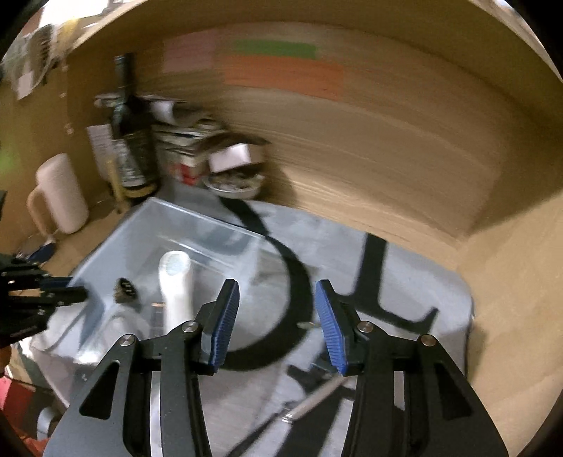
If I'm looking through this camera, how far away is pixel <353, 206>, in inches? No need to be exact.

15 in

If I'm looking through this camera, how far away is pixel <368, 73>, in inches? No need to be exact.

9 in

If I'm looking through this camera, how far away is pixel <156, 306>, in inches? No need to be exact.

9 in

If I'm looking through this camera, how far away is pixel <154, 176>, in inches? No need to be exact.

13 in

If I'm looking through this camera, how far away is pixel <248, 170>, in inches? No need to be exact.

15 in

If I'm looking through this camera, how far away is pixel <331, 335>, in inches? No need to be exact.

3 in

